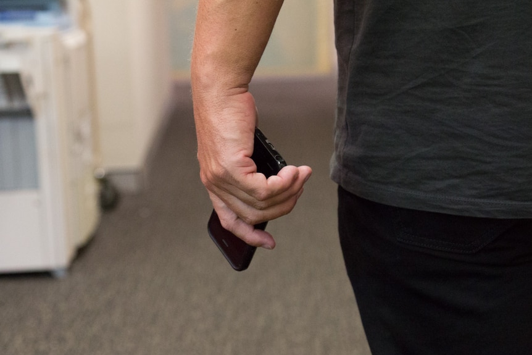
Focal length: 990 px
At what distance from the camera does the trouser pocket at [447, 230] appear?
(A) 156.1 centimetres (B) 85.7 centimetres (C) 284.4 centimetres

B

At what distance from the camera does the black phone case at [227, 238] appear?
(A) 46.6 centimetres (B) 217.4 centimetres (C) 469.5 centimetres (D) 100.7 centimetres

D

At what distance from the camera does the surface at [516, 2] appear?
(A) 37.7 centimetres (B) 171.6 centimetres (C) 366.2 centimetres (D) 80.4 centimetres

D

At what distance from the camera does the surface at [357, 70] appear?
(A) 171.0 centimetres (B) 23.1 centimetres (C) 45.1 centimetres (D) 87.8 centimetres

D

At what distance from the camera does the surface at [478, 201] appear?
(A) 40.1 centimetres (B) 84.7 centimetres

B

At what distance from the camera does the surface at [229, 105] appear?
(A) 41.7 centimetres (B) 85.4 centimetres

B

